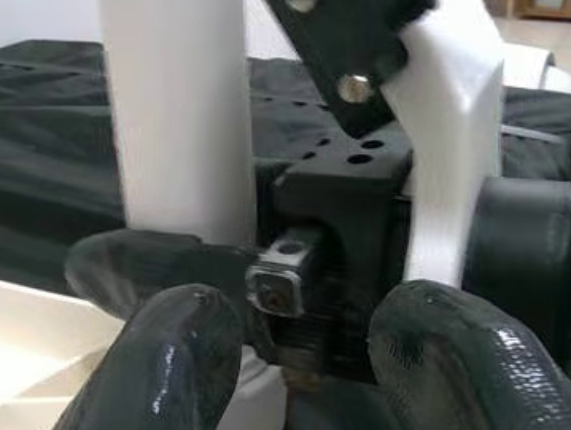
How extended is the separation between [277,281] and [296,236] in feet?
0.052

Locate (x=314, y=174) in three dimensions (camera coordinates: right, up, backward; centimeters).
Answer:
(0.6, 0.9, -14.7)

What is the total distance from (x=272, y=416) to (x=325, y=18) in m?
0.131

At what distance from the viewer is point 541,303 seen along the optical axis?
0.131 metres

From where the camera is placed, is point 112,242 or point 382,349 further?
point 112,242

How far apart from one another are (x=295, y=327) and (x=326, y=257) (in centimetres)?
1.9

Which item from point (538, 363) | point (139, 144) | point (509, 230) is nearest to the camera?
point (538, 363)

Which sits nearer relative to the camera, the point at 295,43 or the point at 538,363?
the point at 538,363

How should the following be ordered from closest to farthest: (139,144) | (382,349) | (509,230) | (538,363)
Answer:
(538,363), (382,349), (509,230), (139,144)

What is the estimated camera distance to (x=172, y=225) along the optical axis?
17.5cm

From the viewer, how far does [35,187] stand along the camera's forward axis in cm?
38.9

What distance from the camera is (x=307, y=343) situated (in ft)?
0.489

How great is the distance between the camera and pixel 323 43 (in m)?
0.126

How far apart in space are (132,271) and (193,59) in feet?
0.182

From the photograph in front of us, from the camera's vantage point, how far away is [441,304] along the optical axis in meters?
0.082

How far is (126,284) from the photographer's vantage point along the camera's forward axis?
16.6 centimetres

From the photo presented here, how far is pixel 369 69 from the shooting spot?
0.407ft

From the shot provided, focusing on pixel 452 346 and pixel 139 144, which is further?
pixel 139 144

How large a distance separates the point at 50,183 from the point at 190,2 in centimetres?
25.8

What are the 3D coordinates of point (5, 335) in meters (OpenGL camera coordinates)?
(-0.110, -0.047, -0.243)

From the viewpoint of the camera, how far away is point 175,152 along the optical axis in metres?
0.168

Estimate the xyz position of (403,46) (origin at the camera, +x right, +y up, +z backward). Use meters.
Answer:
(0.021, 0.030, -0.121)

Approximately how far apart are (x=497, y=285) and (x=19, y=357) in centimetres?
18.3
